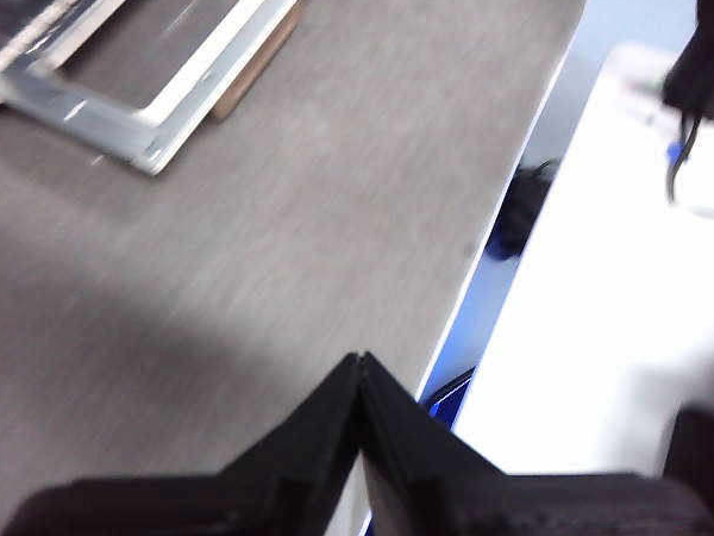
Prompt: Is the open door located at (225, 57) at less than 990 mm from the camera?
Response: Yes.

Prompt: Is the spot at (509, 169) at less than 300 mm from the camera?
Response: No.

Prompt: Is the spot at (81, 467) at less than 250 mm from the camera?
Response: No.

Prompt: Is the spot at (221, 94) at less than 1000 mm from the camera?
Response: Yes.

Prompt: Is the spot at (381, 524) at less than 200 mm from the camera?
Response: Yes.

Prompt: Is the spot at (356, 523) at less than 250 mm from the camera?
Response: No.

